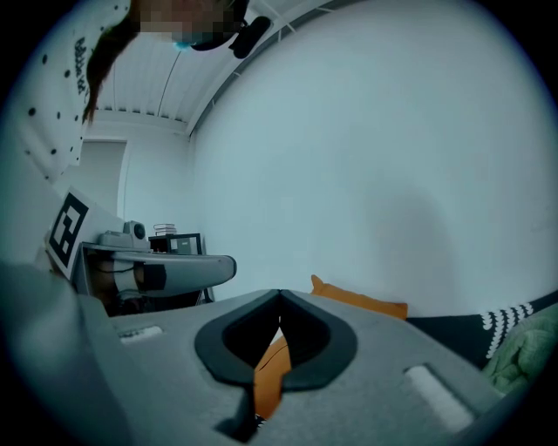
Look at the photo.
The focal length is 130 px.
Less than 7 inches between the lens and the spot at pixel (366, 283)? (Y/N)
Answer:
N
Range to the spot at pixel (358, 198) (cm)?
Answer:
42.9
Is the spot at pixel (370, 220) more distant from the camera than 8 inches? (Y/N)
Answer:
Y
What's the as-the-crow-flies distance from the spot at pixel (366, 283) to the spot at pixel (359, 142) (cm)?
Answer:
52.8
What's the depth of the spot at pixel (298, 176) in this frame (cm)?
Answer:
58.4
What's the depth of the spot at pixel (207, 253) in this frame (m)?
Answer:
1.345
